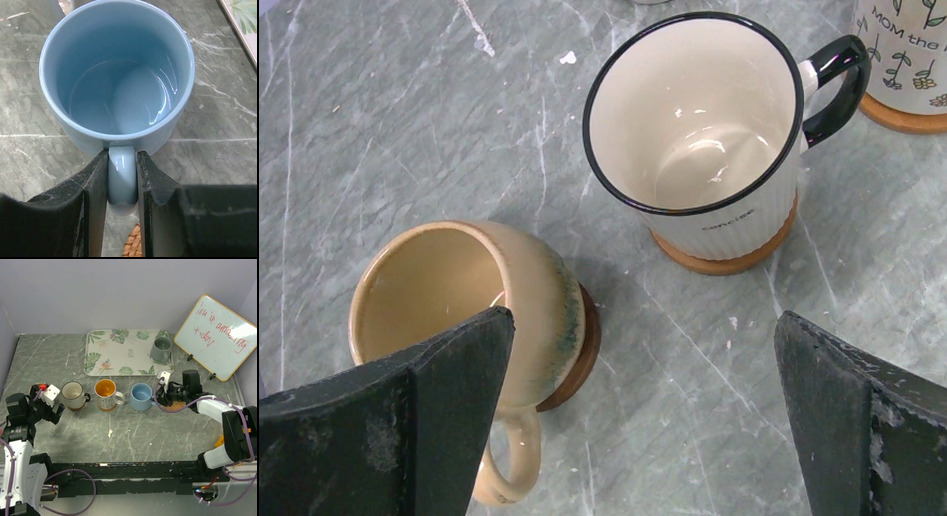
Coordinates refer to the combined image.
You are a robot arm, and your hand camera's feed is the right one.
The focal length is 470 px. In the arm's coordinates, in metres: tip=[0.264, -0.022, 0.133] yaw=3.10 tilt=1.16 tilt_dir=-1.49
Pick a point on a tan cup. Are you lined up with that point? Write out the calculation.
Tan cup: at (464, 296)
Where the gripper would land if it went straight down: (708, 345)
Gap right in the image ≈ -0.133 m
Gap up in the image ≈ 0.025 m
Image right, in the arm's axes = (cos(yaw), sin(yaw)) = (cos(3.10), sin(3.10)) = (-0.999, 0.042)
Image up, in the arm's axes = (-sin(yaw), cos(yaw)) = (-0.042, -0.999)
Move = gap right * image right + gap up * image up = -0.133 * (-0.999, 0.042) + 0.025 * (-0.042, -0.999) = (0.132, -0.031) m
New position = tip + move = (0.264, -0.022) + (0.132, -0.031) = (0.396, -0.053) m
Distance to move = sqrt(0.132^2 + (-0.031)^2) = 0.136 m
Lined up (within 0.02 m)? 0.136 >= 0.02, so no
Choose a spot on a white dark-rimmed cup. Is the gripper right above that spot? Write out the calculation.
White dark-rimmed cup: at (699, 129)
Where the gripper would land if it went straight down: (708, 345)
Gap right in the image ≈ 0.007 m
Gap up in the image ≈ 0.107 m
Image right, in the arm's axes = (cos(yaw), sin(yaw)) = (cos(3.10), sin(3.10)) = (-0.999, 0.042)
Image up, in the arm's axes = (-sin(yaw), cos(yaw)) = (-0.042, -0.999)
Move = gap right * image right + gap up * image up = 0.007 * (-0.999, 0.042) + 0.107 * (-0.042, -0.999) = (-0.011, -0.107) m
New position = tip + move = (0.264, -0.022) + (-0.011, -0.107) = (0.253, -0.129) m
Distance to move = sqrt((-0.011)^2 + (-0.107)^2) = 0.108 m
Lined up (within 0.02 m)? 0.108 >= 0.02, so no
